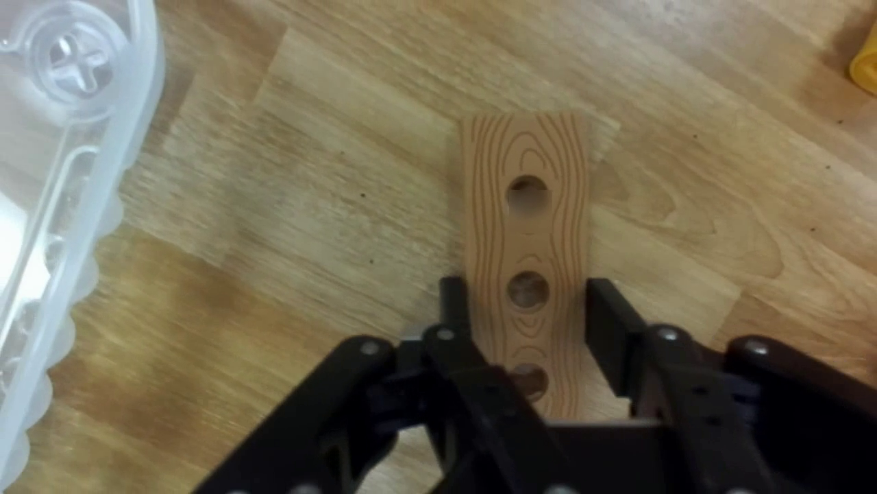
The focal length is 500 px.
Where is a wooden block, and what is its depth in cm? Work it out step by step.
Location: (527, 236)
Edge pixels: (523, 114), (529, 363)
Apparent span = √((529 − 523)² + (363 − 114)²) = 249 px
Physical span ≈ 7.9 cm
Depth = focal length × physical span / apparent span = 500 × 7.9 / 249 = 15.9 cm
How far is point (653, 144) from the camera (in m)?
0.163
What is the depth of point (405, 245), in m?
0.163
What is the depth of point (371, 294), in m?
0.165
